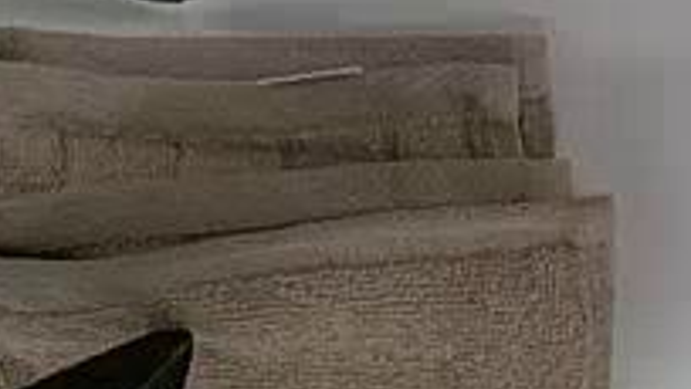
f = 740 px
Check whether the distance from the camera to the towel at (421, 383) is below 10 cm. (Y/N) N
camera to point (337, 72) distance pls
In centimeters, please. Roughly is fine. 20
Distance of point (242, 45) relative to the towel at (421, 383) (centimeters)? Roughly is fine. 10
Distance of point (438, 123) relative to point (428, 387) (centimeters)? Roughly is fine. 7
depth from camera for point (428, 387)
In centimeters, please. Roughly is fine. 20
please estimate depth for point (438, 123)
In centimeters, please. Roughly is fine. 20
Taking depth into account, what's the distance between point (242, 316) and point (259, 197) (centimeters)? Roughly is fine. 3
dist point (381, 323) to point (337, 72) (centimeters)? Roughly is fine. 7
